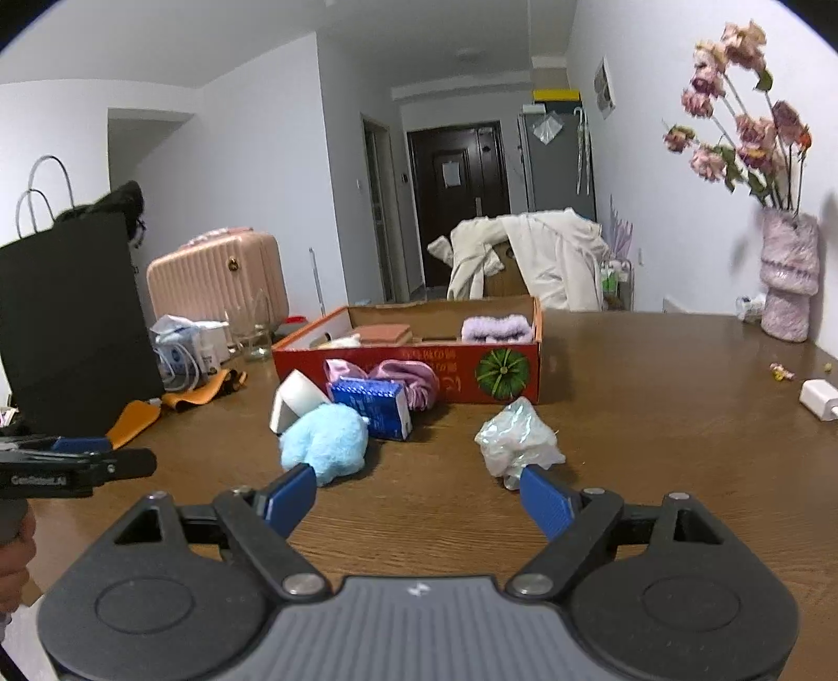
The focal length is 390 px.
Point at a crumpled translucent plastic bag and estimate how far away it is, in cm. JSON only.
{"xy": [516, 439], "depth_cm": 27.4}
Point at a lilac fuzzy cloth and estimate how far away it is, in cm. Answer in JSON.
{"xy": [496, 329], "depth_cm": 54.9}
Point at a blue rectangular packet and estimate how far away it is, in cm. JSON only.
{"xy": [373, 405], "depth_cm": 36.6}
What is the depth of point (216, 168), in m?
2.75
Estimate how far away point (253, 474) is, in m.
0.34
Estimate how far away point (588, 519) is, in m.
0.08
